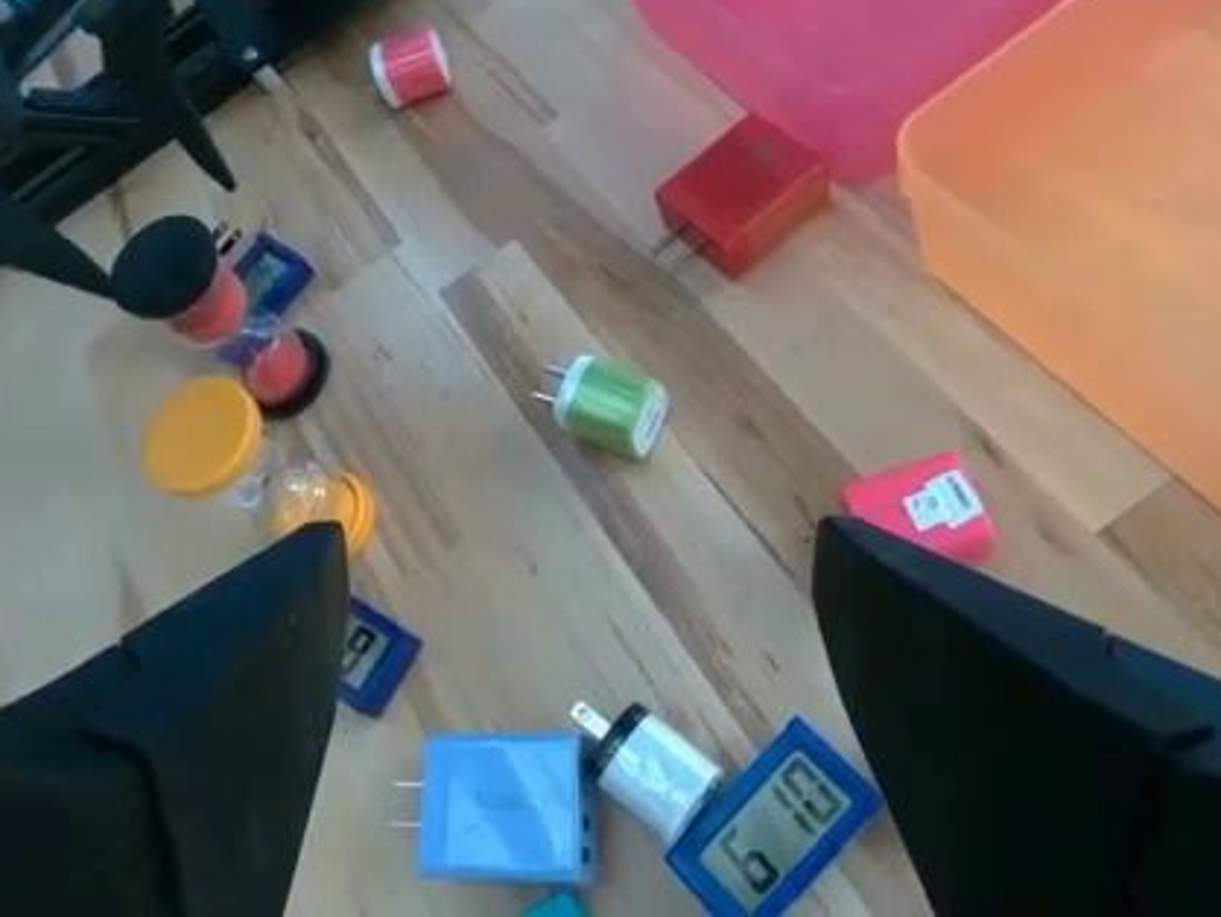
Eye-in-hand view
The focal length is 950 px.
**If you were moving the pink block located at x=921, y=503 instead, would you move it left or right, as the camera sees it, to put it dead centre? Answer in JSON.**
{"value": "left"}

**Would someone who claims the pink block located at x=921, y=503 lies right of the image centre be mistaken? Answer in JSON.**
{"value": "no"}

**Reading the photo row by row from the bottom, which of the red plug block located at x=746, y=191 or the pink block located at x=921, y=503 would you reach first? Answer in JSON.**
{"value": "the pink block"}

